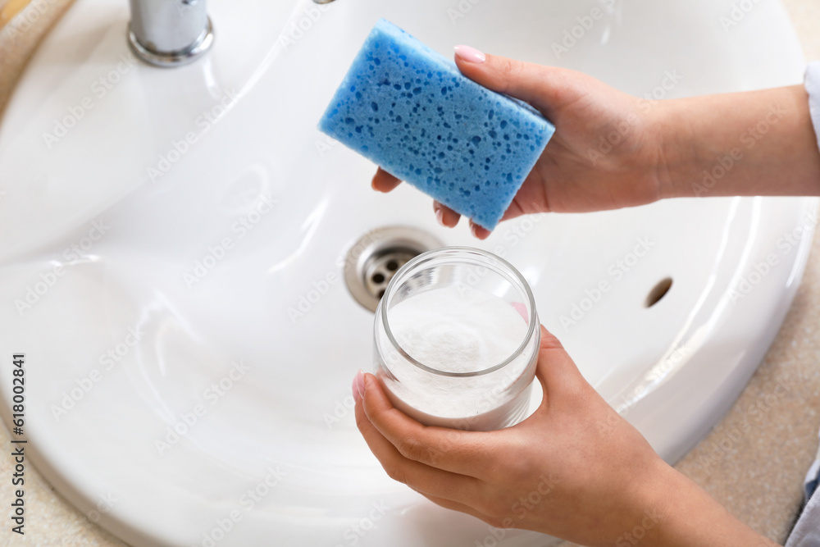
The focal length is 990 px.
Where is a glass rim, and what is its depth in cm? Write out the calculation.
Location: (474, 252)
Opposite edges: (379, 306), (536, 314)
Size in the image = √((536 − 379)² + (314 − 306)²) = 157 px
True size ≈ 7.5 cm
Depth = focal length × true size / size in the image = 990 × 7.5 / 157 = 47.3 cm
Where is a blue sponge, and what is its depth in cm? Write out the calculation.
Location: (435, 125)
Opposite edges: (348, 71), (522, 180)
Size in the image = √((522 − 348)² + (180 − 71)²) = 205 px
True size ≈ 10.8 cm
Depth = focal length × true size / size in the image = 990 × 10.8 / 205 = 52.2 cm
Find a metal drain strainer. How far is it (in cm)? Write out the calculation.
Location: (382, 260)
Opposite edges: (348, 289), (420, 230)
Size in the image = √((420 − 348)² + (289 − 230)²) = 93 px
True size ≈ 6.1 cm
Depth = focal length × true size / size in the image = 990 × 6.1 / 93 = 64.9 cm
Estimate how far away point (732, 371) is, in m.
0.524
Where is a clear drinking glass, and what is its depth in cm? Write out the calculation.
Location: (471, 383)
Opposite edges: (451, 247), (466, 429)
Size in the image = √((466 − 451)² + (429 − 247)²) = 183 px
True size ≈ 8.5 cm
Depth = focal length × true size / size in the image = 990 × 8.5 / 183 = 46.0 cm
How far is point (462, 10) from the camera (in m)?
0.660
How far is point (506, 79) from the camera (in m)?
0.522
